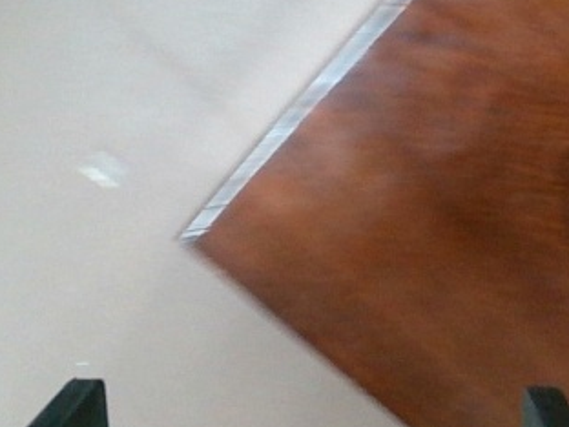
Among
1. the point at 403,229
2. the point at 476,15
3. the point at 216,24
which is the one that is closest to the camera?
the point at 476,15

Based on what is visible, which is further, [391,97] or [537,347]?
[537,347]

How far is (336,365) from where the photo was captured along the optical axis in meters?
0.363

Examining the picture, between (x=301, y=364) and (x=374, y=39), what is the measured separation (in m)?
0.327

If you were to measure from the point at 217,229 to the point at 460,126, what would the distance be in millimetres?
128

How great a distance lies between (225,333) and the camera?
1.900 ft

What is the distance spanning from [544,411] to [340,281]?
0.746 feet

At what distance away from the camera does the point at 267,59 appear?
1.753ft

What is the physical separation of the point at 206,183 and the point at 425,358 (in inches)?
10.07

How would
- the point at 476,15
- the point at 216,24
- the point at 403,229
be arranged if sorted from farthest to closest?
the point at 216,24, the point at 403,229, the point at 476,15

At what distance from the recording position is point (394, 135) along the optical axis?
0.337 meters

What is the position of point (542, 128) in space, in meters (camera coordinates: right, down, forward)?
(0.124, -0.041, 0.332)

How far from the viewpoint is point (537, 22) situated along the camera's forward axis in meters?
0.323

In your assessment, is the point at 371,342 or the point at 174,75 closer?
the point at 371,342

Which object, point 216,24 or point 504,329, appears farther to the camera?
point 216,24

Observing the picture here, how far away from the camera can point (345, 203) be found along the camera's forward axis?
1.131 ft

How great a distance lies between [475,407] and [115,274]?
0.318 meters

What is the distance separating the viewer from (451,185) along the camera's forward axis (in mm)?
340

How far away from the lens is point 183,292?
0.574 metres

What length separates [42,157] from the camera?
0.557m

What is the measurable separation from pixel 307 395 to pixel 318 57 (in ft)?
0.897

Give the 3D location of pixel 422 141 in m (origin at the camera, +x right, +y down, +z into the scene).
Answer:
(0.066, -0.035, 0.336)

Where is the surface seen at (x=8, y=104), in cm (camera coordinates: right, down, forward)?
(-21.2, -8.4, 55.0)
